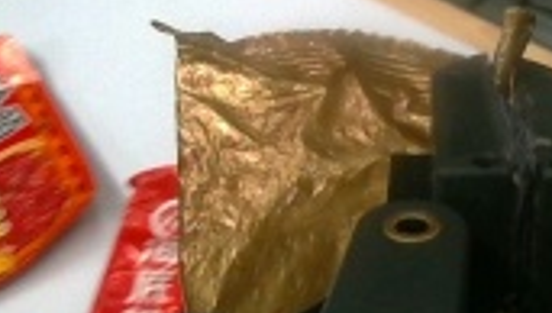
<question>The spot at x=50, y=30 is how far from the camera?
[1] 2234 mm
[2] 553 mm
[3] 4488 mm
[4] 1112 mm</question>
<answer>[2] 553 mm</answer>
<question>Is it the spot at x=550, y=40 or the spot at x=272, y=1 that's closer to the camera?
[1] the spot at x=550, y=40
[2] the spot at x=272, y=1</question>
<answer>[2] the spot at x=272, y=1</answer>
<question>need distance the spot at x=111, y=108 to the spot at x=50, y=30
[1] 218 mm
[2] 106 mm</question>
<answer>[2] 106 mm</answer>
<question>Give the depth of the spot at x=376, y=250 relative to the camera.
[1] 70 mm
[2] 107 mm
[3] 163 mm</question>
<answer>[1] 70 mm</answer>
